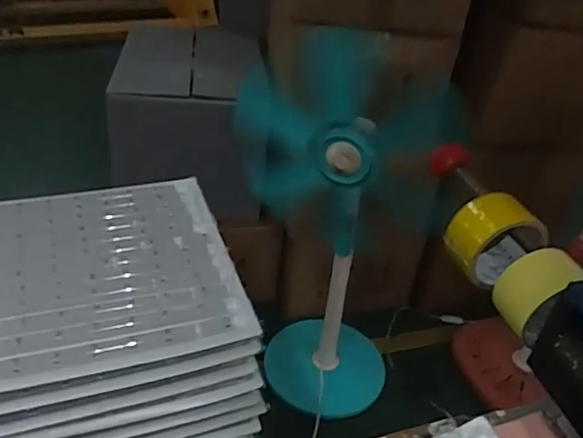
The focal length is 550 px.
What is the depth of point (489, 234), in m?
0.54
